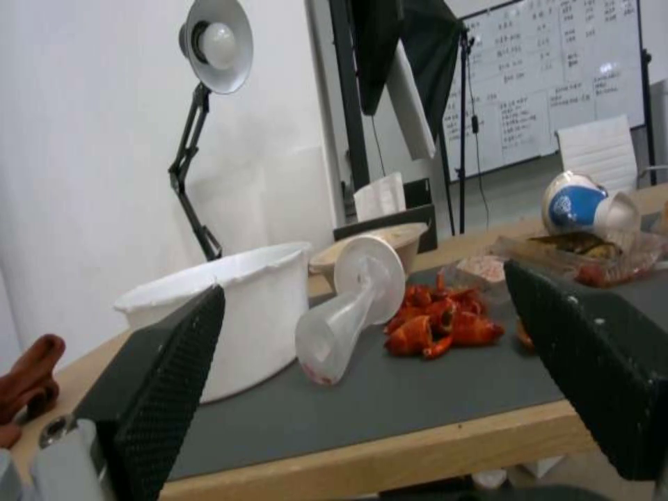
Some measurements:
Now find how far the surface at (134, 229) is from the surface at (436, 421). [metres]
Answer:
0.901 m
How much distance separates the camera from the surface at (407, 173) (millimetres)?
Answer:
2782 mm
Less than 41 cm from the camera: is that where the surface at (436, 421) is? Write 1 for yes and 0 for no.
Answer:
1
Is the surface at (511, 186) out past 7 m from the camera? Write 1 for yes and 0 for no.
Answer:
0
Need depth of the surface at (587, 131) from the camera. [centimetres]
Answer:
208.0 cm
